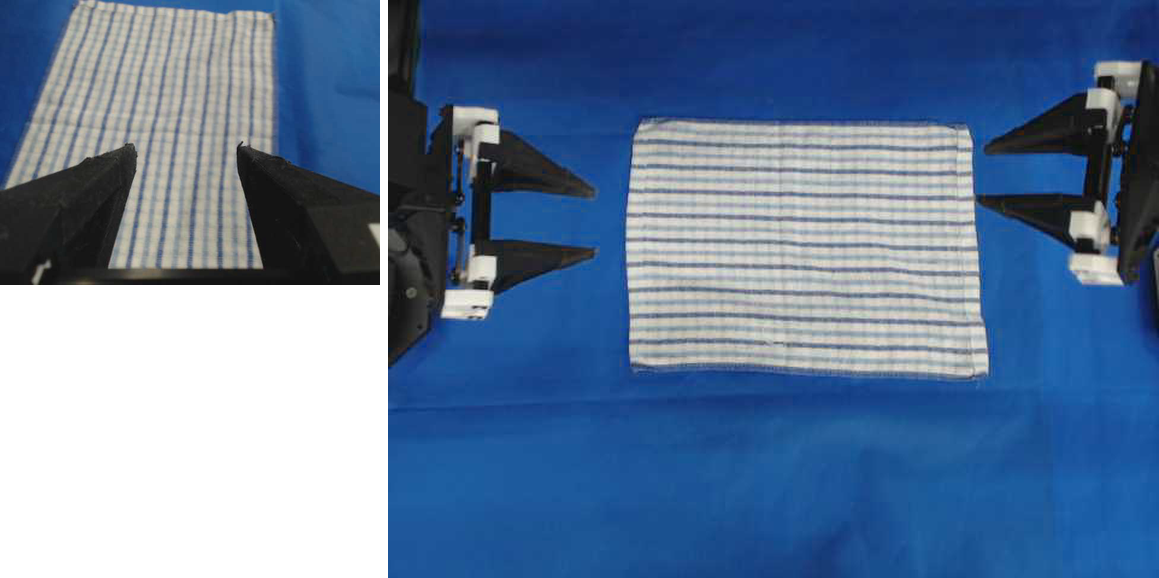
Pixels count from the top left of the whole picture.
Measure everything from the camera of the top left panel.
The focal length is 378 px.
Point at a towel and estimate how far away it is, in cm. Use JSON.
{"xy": [173, 113], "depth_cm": 39.8}
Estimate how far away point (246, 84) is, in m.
0.42
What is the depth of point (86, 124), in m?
0.39
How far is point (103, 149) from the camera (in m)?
0.37
